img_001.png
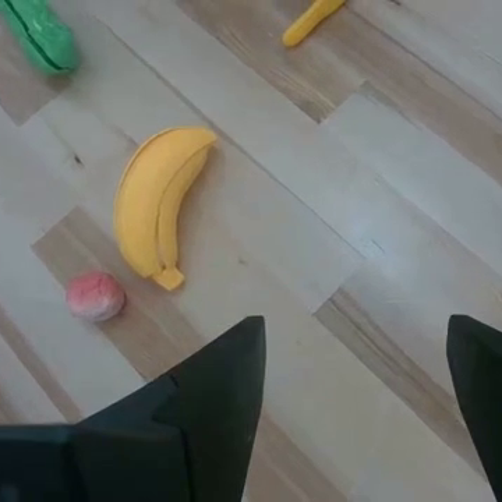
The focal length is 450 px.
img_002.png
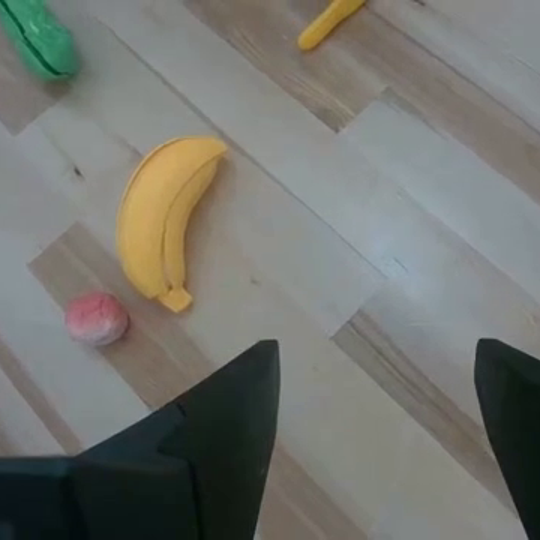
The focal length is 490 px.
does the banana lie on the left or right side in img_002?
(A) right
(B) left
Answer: B
